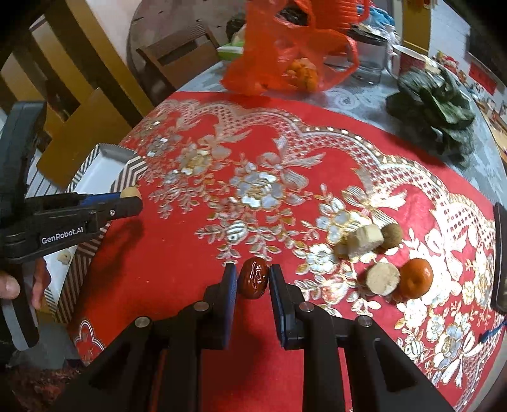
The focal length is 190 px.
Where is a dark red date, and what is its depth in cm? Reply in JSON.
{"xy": [253, 281], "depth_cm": 11.4}
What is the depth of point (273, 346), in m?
0.138
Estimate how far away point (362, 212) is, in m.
0.169
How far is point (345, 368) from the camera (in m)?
0.112
